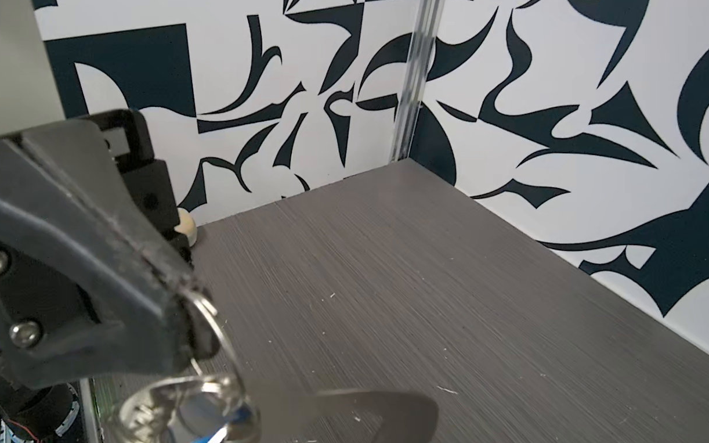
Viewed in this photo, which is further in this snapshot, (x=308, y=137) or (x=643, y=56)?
(x=308, y=137)

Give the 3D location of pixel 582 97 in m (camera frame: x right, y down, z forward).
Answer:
(0.326, -0.169, 0.675)

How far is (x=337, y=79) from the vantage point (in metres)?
0.784

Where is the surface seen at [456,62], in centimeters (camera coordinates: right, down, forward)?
(18.2, -28.2, 82.2)

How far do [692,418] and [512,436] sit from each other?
0.213m

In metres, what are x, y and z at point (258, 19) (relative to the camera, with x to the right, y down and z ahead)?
(-0.159, -0.303, 0.627)

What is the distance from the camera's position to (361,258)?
645mm

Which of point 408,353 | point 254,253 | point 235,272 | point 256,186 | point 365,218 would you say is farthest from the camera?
point 256,186

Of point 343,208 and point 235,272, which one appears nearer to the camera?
point 235,272

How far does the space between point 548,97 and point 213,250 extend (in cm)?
58.6

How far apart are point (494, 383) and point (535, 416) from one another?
50 mm

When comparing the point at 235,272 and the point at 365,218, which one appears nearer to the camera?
the point at 235,272

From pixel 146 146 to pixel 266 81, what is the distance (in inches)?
23.15

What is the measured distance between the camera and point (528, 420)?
1.556 feet

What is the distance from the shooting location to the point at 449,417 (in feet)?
1.504

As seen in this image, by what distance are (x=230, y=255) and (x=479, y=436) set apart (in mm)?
407

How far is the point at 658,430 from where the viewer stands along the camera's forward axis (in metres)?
0.495

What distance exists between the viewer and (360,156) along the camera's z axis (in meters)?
0.926

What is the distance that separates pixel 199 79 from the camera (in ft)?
1.998

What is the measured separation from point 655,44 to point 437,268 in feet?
1.230

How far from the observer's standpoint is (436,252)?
2.252 feet

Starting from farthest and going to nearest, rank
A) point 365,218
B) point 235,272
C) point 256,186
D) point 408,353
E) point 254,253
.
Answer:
1. point 256,186
2. point 365,218
3. point 254,253
4. point 235,272
5. point 408,353

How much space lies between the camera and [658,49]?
0.600m
